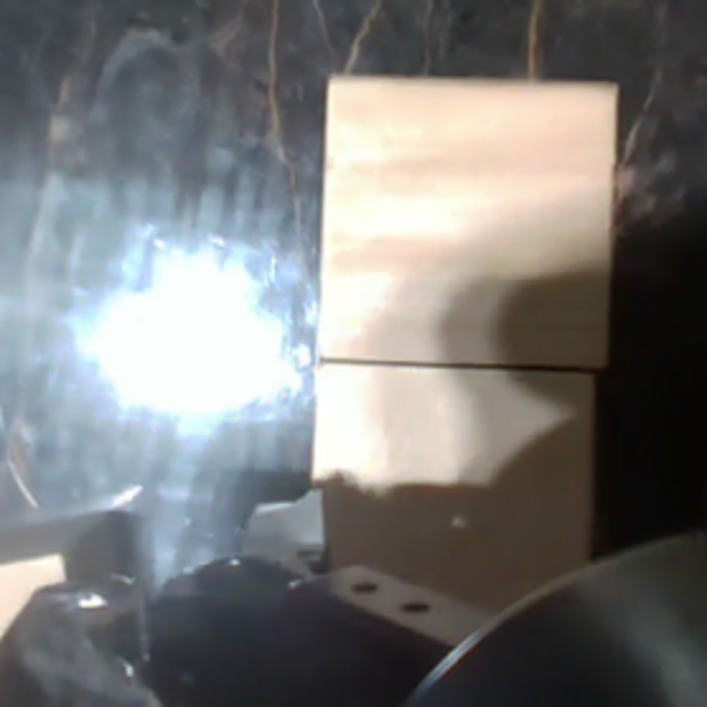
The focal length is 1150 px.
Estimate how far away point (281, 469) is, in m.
0.294
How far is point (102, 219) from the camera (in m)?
0.297
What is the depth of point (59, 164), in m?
0.298
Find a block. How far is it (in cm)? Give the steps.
Location: (474, 161)
Edge pixels: (325, 218), (612, 227)
Size in pixels = sqrt((612 - 325)^2 + (227 - 218)^2) = 287 px
Actual size: about 6.0 cm
Distance = focal length * actual size / size in pixels = 1150 * 6.0 / 287 = 24.0 cm
